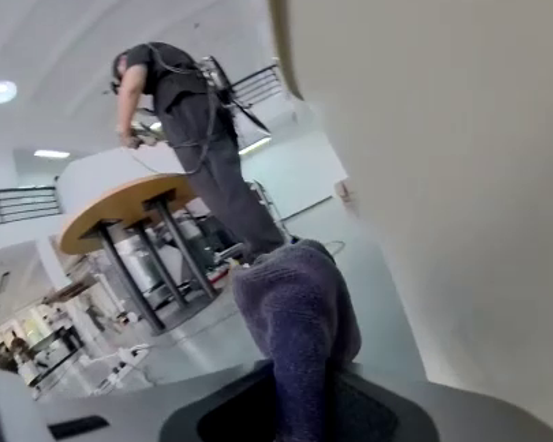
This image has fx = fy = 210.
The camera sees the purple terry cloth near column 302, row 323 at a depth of 3 inches.
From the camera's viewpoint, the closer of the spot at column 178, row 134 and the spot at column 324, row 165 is the spot at column 178, row 134.
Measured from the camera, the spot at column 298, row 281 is 4 inches away.
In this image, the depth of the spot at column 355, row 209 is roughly 73 inches.
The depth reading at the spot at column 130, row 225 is 53 inches.
